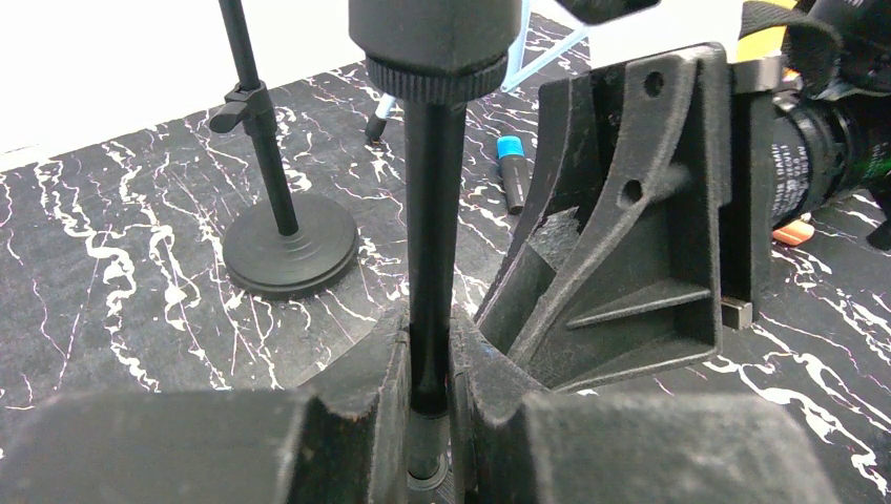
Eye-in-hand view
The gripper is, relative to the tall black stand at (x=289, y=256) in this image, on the right.
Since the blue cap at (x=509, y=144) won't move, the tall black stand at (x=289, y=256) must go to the right in the image to meet it.
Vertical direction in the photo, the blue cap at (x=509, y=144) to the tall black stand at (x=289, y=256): down.
